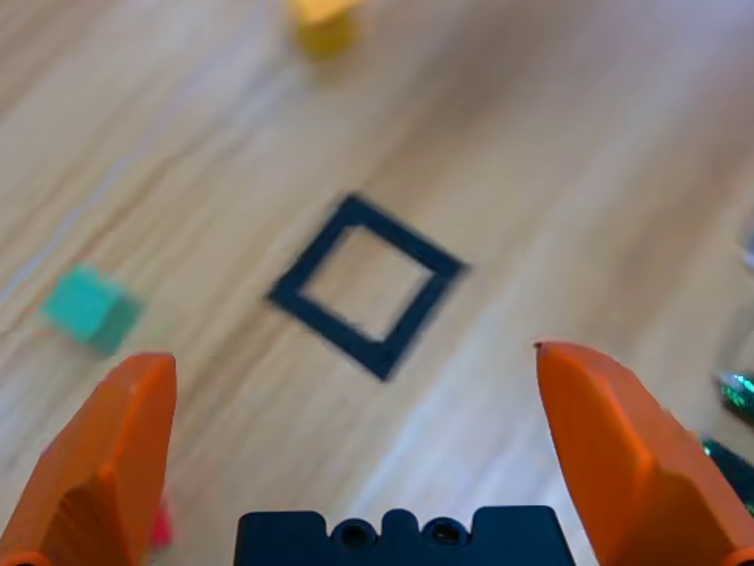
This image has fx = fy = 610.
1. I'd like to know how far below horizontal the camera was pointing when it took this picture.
about 69 deg
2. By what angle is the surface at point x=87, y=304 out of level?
about 1 deg
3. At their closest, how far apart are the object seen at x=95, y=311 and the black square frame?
about 8.4 centimeters
